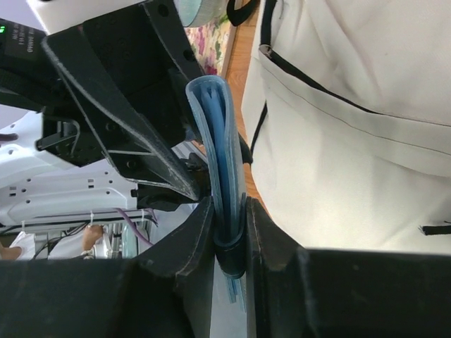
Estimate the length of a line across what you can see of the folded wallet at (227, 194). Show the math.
Physical size ≈ 8.7 cm
Edge pixels: (205, 75), (242, 275)
Size in pixels = sqrt((242 - 205)^2 + (275 - 75)^2) = 203 px
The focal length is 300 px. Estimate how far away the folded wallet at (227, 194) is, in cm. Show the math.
Depth = focal length * physical size / size in pixels = 300 * 8.7 / 203 = 12.9 cm
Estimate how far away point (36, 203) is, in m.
0.44
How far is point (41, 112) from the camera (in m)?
0.28
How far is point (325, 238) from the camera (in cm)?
30.5
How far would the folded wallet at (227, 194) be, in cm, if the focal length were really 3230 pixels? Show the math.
Depth = focal length * physical size / size in pixels = 3230 * 8.7 / 203 = 138.4 cm
